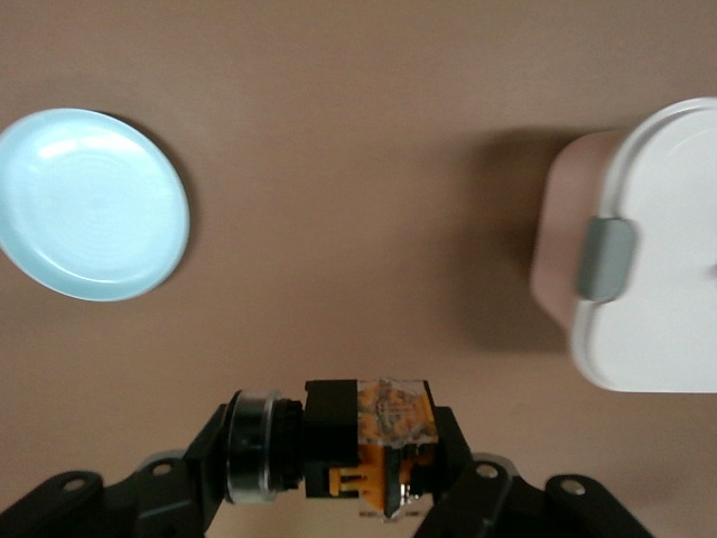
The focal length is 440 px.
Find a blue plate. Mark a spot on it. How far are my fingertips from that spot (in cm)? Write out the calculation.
Where the fingertips would meet: pixel (334, 438), depth ≈ 16.4 cm
Blue plate: pixel (95, 212), depth ≈ 42.7 cm
Ahead = object depth − fingertip depth = 42.7 − 16.4 = 26.3 cm
Right of the fingertips ≈ -25.3 cm
Down from the fingertips ≈ -12.3 cm
Total distance = √(ahead² + right² + down²) = √(26.3² + (-25.3)² + (-12.3)²) = 38.5 cm
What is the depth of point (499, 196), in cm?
46.1
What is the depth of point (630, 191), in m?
0.310
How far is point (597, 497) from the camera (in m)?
0.100
